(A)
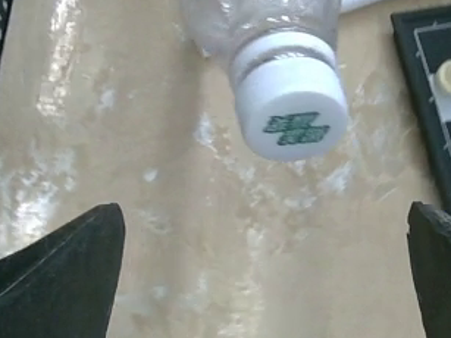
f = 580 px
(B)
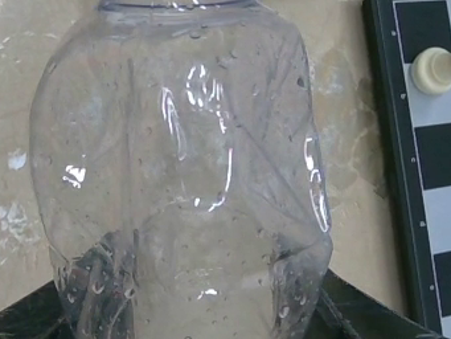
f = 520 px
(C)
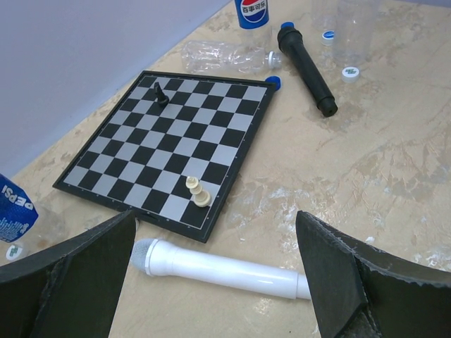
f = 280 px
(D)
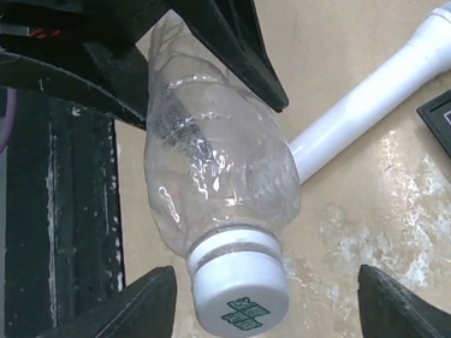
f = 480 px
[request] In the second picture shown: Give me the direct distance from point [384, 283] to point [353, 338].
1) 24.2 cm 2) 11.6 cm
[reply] 1)
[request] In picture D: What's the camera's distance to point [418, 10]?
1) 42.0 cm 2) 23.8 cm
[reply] 1)
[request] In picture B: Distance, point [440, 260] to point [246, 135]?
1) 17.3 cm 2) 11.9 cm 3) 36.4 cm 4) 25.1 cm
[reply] 4)
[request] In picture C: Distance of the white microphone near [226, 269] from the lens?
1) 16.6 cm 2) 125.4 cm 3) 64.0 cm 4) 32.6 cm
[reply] 4)
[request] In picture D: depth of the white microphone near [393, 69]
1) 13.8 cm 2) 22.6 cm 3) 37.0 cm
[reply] 3)
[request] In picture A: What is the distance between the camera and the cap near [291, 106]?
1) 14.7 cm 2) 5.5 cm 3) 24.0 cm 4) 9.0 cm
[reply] 1)
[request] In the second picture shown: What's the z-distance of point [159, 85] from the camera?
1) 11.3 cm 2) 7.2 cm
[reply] 2)
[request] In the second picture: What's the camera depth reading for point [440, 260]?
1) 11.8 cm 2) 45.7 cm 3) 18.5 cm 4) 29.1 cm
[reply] 4)
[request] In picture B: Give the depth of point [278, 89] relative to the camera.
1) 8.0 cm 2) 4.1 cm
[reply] 1)
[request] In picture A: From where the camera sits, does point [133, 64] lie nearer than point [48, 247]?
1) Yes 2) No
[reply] 2)
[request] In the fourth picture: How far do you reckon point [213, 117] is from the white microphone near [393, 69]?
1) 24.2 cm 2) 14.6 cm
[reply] 1)
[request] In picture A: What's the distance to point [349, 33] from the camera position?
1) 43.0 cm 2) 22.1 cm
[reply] 1)
